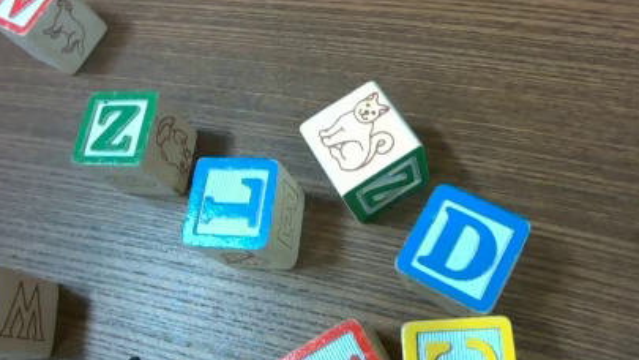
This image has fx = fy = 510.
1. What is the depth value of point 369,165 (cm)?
Around 16cm
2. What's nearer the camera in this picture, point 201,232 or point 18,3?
Point 201,232
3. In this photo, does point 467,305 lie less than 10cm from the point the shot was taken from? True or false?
False
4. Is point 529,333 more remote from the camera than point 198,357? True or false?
False
